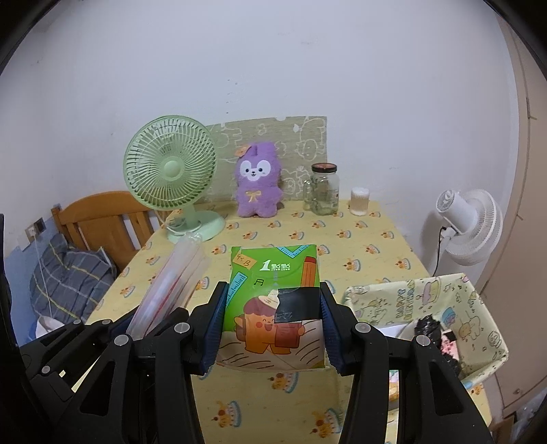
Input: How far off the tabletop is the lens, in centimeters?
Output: 27.4 cm
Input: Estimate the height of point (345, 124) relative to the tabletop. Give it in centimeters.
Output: 25.1 cm
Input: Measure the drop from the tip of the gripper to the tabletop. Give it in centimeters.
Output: 17.6 cm
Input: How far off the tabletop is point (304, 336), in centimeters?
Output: 18.9 cm
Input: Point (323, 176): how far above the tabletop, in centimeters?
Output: 11.5 cm
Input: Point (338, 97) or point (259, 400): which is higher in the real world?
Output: point (338, 97)
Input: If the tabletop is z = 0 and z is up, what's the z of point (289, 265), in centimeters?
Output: 20.1 cm
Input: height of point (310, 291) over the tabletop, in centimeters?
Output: 19.6 cm
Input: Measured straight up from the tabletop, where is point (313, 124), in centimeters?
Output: 24.9 cm
